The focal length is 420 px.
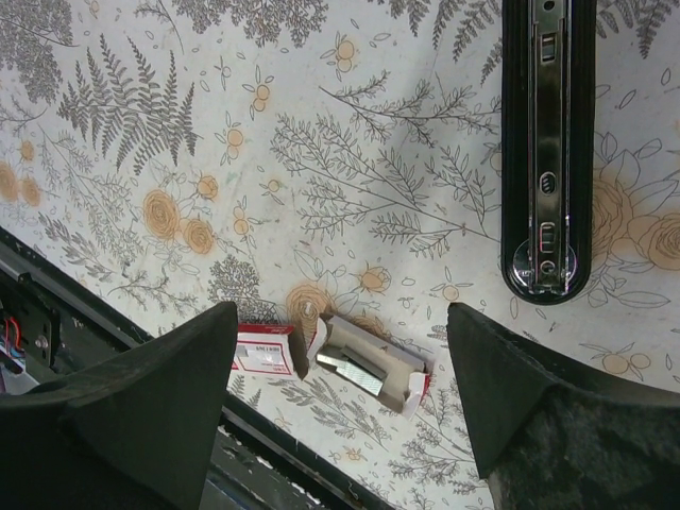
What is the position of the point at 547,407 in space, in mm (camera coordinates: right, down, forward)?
(37, 27, 75)

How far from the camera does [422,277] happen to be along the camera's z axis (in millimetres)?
246

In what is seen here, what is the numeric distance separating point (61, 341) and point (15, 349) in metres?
0.089

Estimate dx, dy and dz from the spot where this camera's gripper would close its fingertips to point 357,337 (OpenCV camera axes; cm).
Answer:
(1.0, 3.2, 12.2)

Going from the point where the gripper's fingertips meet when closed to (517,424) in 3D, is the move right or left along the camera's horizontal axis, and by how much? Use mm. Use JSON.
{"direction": "right", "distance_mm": 38}

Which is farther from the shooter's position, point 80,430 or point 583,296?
point 583,296

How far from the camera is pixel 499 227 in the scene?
220 millimetres

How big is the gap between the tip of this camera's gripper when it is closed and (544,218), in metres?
0.112

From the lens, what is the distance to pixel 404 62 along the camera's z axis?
221mm

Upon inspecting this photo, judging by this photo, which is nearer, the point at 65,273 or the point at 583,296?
the point at 583,296

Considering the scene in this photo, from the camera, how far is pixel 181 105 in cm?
29.3

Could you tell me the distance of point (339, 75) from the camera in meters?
0.238

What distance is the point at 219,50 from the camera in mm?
269

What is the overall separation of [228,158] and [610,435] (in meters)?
0.273

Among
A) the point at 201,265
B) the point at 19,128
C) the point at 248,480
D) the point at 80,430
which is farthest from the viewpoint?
the point at 19,128

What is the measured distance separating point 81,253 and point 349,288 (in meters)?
0.277

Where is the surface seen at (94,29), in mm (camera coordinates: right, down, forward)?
(-189, -175, 312)

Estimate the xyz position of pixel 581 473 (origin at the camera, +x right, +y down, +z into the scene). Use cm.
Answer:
(3.7, 3.4, 6.5)

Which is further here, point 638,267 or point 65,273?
point 65,273

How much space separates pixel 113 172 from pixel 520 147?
1.020 ft

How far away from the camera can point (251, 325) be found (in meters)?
0.300

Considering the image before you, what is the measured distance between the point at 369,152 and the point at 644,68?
133 mm

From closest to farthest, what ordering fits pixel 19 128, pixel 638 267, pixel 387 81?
pixel 638 267 < pixel 387 81 < pixel 19 128

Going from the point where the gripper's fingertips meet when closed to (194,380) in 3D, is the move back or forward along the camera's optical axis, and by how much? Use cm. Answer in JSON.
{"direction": "back", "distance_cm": 4.3}

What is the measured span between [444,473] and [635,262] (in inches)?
6.86

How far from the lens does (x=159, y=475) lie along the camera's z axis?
0.087 metres

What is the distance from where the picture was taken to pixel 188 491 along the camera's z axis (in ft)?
0.335
